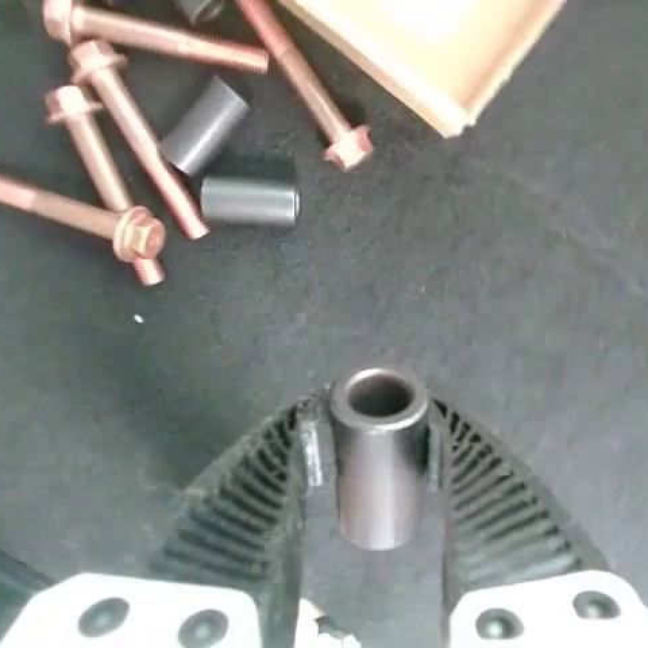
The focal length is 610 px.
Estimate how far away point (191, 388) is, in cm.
25.8
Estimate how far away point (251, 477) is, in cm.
10.3
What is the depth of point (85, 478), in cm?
26.6
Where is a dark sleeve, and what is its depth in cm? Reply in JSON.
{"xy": [378, 471], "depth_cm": 12.1}
